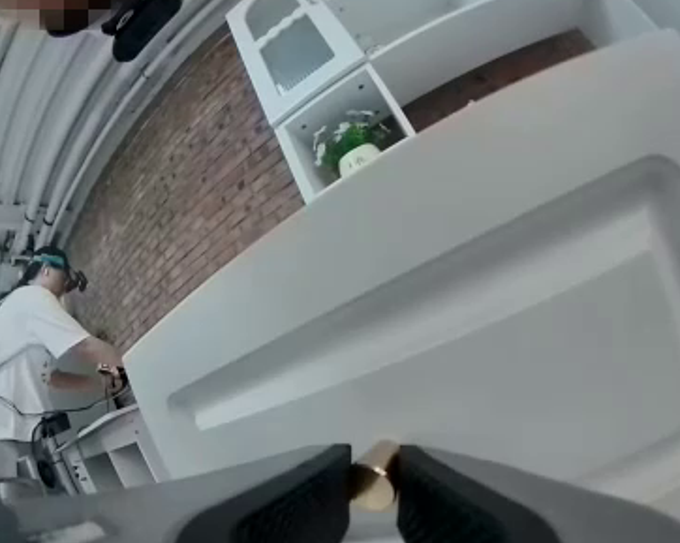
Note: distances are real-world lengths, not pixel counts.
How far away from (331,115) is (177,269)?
1.08 m

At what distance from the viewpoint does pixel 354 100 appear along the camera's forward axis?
2.335 ft

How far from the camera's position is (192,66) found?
142.7 cm

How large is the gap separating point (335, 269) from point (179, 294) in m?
1.48

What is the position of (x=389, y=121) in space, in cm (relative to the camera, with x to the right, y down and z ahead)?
(13.6, -44.1, 78.0)

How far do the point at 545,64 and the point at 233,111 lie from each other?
126.8 cm

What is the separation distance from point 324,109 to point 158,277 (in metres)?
1.26

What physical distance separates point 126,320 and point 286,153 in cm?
162.1

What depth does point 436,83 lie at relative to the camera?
77.4cm

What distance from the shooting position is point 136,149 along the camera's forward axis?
63.36 inches

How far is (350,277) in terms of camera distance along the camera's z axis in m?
0.11

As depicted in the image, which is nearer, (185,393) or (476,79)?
(185,393)

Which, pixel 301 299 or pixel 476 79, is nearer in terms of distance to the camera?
pixel 301 299

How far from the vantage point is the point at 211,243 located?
1254 millimetres

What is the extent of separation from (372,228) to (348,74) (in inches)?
28.32

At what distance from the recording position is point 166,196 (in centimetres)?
141.9

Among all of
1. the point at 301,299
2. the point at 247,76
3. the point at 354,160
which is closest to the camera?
the point at 301,299

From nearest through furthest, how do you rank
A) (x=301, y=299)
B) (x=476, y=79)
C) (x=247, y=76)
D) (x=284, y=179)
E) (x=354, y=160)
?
(x=301, y=299)
(x=354, y=160)
(x=476, y=79)
(x=284, y=179)
(x=247, y=76)

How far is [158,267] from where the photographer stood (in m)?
1.43

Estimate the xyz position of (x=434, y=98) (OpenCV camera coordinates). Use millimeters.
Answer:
(294, -574, 835)

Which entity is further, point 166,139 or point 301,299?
point 166,139

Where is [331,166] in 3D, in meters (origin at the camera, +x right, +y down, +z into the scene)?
(-0.025, -0.273, 0.727)

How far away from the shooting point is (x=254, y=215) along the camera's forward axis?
1.15 meters
